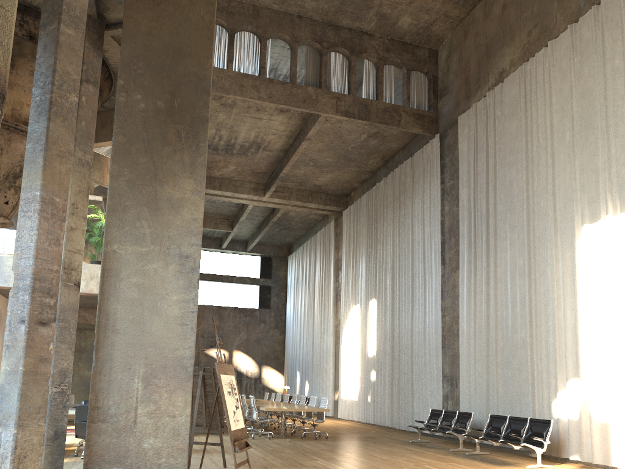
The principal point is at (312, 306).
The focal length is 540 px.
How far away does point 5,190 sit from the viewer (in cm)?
802

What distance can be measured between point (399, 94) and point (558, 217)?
31.9ft

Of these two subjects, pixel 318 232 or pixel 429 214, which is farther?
pixel 318 232

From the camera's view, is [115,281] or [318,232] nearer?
[115,281]

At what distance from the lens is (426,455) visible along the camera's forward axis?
35.2 ft

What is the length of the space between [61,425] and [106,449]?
54.6 inches

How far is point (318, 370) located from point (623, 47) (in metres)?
17.5

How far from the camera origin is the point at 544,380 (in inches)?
427

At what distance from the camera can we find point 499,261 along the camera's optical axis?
12.5m

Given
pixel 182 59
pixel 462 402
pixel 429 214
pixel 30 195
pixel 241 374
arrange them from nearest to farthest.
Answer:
1. pixel 30 195
2. pixel 182 59
3. pixel 462 402
4. pixel 429 214
5. pixel 241 374

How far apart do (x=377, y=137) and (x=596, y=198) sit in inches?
348

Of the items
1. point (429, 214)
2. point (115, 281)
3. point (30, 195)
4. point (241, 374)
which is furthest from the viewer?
point (241, 374)

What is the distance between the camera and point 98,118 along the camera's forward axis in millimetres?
10167

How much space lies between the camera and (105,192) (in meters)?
21.8

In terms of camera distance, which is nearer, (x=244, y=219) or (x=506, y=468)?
(x=506, y=468)

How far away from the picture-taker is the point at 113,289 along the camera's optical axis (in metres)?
6.04

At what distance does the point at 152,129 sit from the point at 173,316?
2258mm

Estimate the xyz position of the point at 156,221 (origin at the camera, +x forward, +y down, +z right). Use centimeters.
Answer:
(628, -100, -183)

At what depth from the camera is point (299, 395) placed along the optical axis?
26.8 metres

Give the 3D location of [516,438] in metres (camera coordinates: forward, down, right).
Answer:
(10.21, 2.51, 3.87)

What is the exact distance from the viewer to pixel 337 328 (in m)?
22.9

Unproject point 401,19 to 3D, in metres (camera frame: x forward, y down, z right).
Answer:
(15.07, -8.08, 2.49)

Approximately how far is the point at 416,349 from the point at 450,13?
9450 mm
